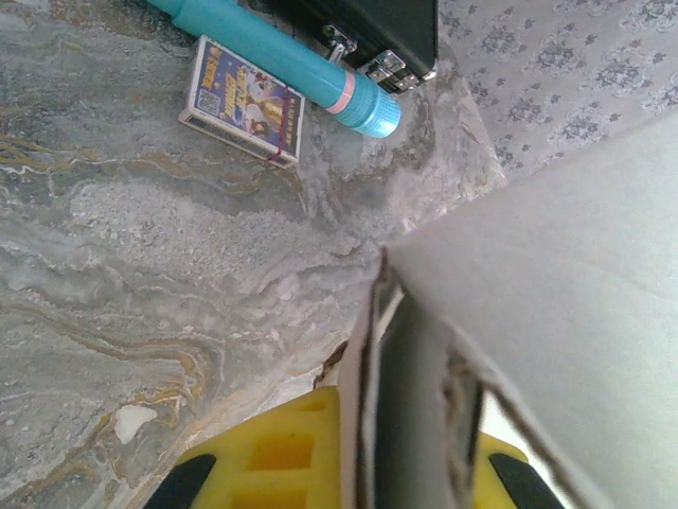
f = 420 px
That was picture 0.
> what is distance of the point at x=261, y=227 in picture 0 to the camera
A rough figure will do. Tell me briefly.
Estimated at 306 mm.
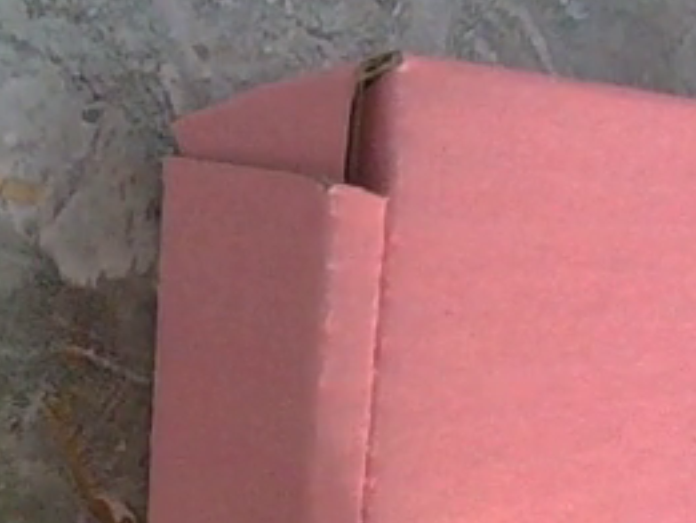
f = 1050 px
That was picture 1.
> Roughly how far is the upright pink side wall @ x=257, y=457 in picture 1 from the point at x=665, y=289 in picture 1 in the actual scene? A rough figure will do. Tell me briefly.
Best guess: 45 mm.
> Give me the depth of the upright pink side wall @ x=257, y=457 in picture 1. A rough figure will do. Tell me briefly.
Maybe 86 mm.
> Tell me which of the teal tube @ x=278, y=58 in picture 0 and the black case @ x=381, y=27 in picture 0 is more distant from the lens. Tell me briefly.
The black case is further.
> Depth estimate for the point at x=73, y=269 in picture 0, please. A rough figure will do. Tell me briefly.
The depth is 217 mm.
